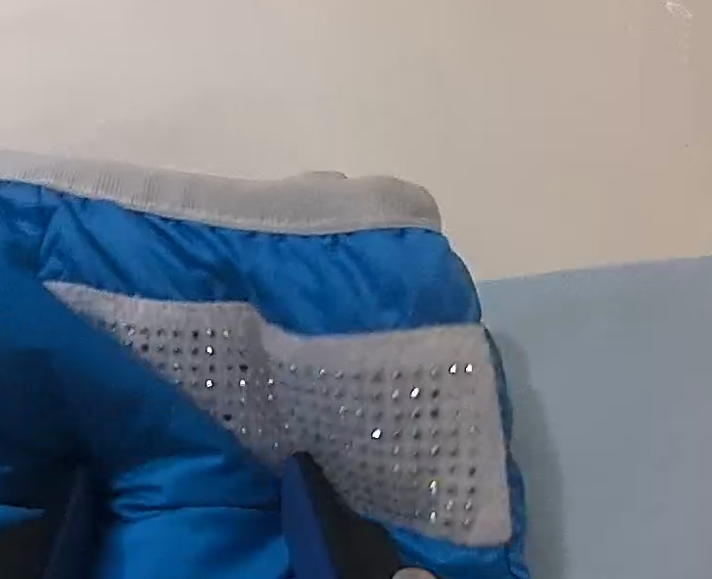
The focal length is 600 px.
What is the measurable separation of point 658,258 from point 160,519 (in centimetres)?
16.0

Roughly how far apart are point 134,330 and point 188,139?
0.09 m

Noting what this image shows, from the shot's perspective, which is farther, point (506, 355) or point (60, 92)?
point (60, 92)

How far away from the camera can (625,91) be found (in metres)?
0.20

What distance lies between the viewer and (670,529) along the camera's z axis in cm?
13.9

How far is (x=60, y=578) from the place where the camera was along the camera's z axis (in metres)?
0.07

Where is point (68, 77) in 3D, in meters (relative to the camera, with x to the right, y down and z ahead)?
(-0.103, -0.083, 0.196)

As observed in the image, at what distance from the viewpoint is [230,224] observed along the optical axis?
0.12 metres

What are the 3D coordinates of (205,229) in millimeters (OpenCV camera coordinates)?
(-30, -12, 117)

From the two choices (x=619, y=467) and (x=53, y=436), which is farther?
(x=619, y=467)

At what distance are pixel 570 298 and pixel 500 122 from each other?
2.48 inches

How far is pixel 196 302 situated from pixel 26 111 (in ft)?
0.45

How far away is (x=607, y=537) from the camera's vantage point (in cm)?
13.8

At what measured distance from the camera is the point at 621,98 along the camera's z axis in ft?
0.65

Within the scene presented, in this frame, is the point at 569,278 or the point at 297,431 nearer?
the point at 297,431

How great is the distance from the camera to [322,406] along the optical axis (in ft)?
0.35

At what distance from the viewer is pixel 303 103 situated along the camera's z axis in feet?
0.62

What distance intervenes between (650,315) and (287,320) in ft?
0.38

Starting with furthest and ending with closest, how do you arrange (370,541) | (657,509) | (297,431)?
(657,509)
(297,431)
(370,541)

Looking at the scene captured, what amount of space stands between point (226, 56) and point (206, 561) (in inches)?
6.63

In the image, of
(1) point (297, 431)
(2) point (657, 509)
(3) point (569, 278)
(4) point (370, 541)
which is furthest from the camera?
(3) point (569, 278)

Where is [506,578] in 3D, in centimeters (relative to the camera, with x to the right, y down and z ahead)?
(3.2, 5.3, 10.2)

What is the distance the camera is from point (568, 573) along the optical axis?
13.4 centimetres
